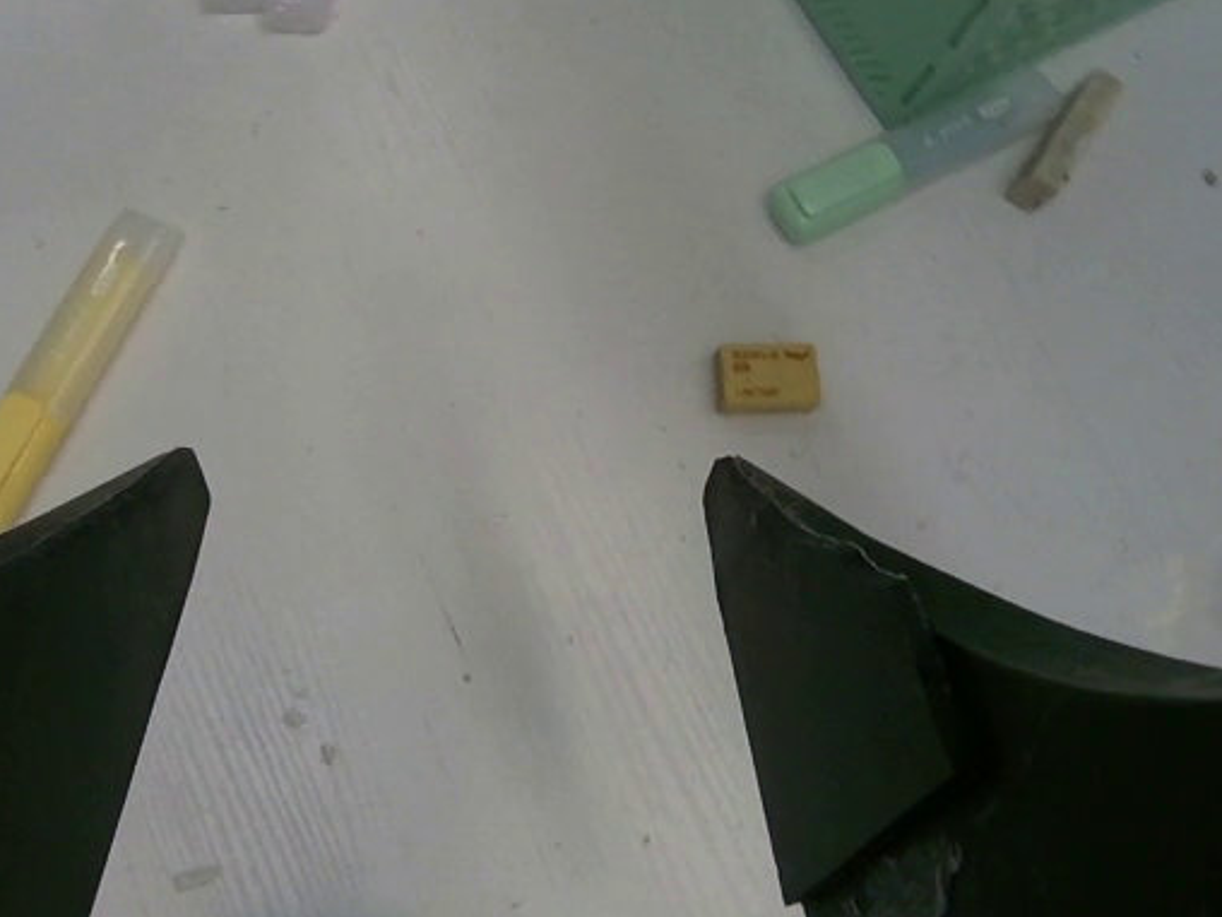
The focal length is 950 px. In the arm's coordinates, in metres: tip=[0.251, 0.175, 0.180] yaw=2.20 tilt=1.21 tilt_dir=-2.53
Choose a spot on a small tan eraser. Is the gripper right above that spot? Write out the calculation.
Small tan eraser: at (763, 379)
Spot straight below the gripper: (457, 586)
Gap right in the image: about 0.101 m
Gap up in the image: about 0.066 m
Image right, in the arm's axes = (cos(yaw), sin(yaw)) = (cos(2.20), sin(2.20)) = (-0.589, 0.808)
Image up, in the arm's axes = (-sin(yaw), cos(yaw)) = (-0.808, -0.589)
Move = gap right * image right + gap up * image up = 0.101 * (-0.589, 0.808) + 0.066 * (-0.808, -0.589) = (-0.113, 0.043) m
New position = tip + move = (0.251, 0.175) + (-0.113, 0.043) = (0.138, 0.218) m
Distance to move = sqrt((-0.113)^2 + 0.043^2) = 0.121 m
Lined up (within 0.02 m)? 0.121 >= 0.02, so no
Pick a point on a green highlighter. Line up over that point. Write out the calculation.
Green highlighter: at (833, 193)
Spot straight below the gripper: (457, 586)
Gap right in the image: about 0.129 m
Gap up in the image: about 0.131 m
Image right, in the arm's axes = (cos(yaw), sin(yaw)) = (cos(2.20), sin(2.20)) = (-0.589, 0.808)
Image up, in the arm's axes = (-sin(yaw), cos(yaw)) = (-0.808, -0.589)
Move = gap right * image right + gap up * image up = 0.129 * (-0.589, 0.808) + 0.131 * (-0.808, -0.589) = (-0.182, 0.027) m
New position = tip + move = (0.251, 0.175) + (-0.182, 0.027) = (0.069, 0.202) m
Distance to move = sqrt((-0.182)^2 + 0.027^2) = 0.184 m
Already lined up (within 0.02 m)? 0.184 >= 0.02, so no
